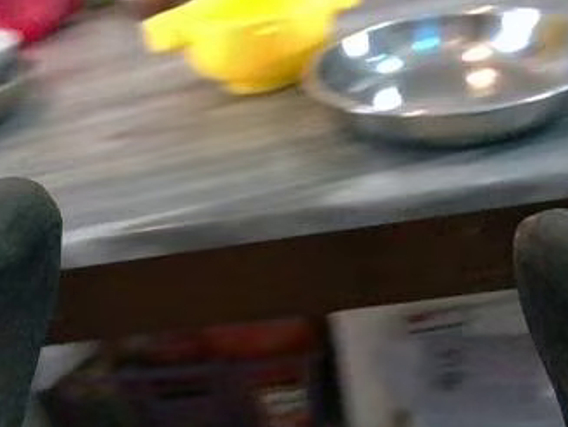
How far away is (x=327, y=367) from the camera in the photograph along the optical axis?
105.7cm

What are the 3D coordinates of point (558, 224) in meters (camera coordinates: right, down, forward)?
(0.036, 0.001, 0.094)

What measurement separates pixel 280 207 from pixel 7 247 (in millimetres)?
267

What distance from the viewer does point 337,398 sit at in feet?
3.60

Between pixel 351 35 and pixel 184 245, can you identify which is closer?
pixel 184 245

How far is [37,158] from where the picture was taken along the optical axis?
44.3 cm

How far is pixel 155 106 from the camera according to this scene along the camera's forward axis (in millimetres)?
484

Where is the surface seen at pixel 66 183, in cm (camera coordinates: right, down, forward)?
(-12.7, -1.8, 40.6)

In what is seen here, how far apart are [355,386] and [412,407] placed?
0.21 m

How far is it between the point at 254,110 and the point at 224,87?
52mm

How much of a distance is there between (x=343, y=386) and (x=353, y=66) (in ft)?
2.40

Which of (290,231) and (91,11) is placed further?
(91,11)

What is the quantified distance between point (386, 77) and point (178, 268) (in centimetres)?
16.9

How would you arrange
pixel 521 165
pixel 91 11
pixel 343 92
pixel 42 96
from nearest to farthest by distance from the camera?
pixel 521 165
pixel 343 92
pixel 42 96
pixel 91 11

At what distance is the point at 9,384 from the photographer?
80mm

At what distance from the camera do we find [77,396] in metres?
1.05

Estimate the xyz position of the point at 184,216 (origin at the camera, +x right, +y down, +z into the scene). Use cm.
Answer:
(-5.0, 0.1, 35.1)

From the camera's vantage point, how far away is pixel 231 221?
34.3 centimetres

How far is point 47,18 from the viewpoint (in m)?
0.69

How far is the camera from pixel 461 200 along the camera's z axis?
1.099 feet

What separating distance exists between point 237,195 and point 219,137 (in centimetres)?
7.1

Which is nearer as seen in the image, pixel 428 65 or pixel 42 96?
pixel 428 65

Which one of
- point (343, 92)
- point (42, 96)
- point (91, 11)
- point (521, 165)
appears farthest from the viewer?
point (91, 11)
